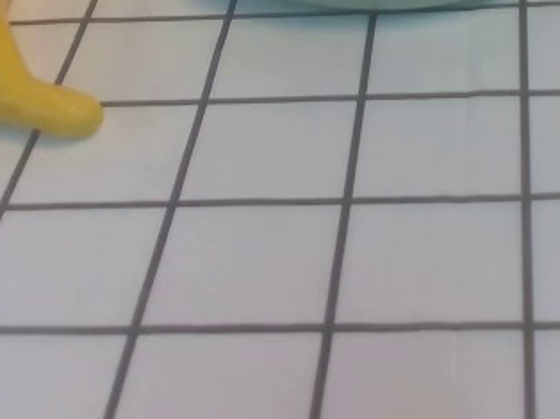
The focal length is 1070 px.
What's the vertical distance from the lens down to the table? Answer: 223 mm
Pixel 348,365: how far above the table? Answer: 0 mm
